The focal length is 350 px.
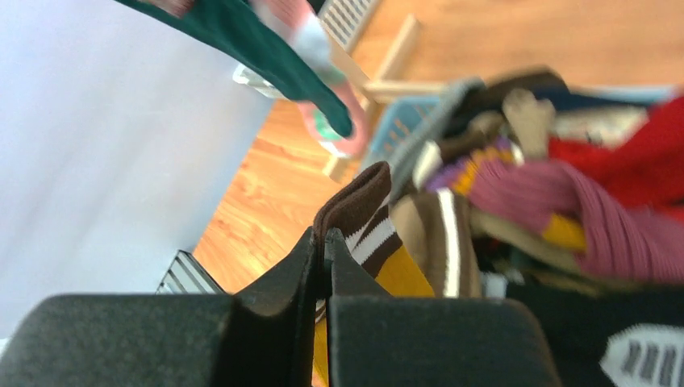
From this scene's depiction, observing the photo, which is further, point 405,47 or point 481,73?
point 405,47

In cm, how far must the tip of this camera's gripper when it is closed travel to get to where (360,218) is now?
2.0

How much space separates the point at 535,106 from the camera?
210mm

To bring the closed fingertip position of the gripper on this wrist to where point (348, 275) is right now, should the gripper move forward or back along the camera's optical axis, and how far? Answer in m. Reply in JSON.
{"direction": "back", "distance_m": 0.056}

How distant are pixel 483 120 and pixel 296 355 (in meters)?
0.24

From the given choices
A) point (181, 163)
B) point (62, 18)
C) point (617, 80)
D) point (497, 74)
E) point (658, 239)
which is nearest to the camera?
point (658, 239)

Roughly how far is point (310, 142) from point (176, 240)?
36.3 cm

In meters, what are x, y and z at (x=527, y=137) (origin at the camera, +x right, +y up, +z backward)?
(0.117, 0.034, -0.214)

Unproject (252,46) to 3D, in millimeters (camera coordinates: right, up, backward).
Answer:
(-66, 110, -261)

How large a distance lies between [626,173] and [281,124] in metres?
0.56

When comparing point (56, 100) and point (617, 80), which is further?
point (56, 100)

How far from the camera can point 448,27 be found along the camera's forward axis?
49.2cm

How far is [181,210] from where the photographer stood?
70.6 centimetres

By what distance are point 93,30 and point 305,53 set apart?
45.0 cm

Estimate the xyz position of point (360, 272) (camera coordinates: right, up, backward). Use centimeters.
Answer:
(0.6, -2.2, -9.5)

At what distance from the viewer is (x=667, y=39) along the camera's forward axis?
1.015ft

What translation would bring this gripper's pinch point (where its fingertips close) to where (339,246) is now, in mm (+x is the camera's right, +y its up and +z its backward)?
(6, 1, 30)

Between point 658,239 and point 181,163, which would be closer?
point 658,239

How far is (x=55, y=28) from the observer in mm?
520

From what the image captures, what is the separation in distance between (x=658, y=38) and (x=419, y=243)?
0.30 meters

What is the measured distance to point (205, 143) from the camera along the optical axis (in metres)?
0.70

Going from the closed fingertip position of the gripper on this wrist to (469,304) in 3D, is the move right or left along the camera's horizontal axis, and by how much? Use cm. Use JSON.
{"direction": "right", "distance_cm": 1.9}

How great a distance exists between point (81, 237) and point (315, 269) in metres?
0.68

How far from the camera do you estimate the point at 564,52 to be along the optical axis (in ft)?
1.20

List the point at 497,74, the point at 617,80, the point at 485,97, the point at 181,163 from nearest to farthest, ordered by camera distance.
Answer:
the point at 485,97
the point at 617,80
the point at 497,74
the point at 181,163

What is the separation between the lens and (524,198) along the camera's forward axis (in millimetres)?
201

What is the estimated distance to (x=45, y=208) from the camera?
0.57m
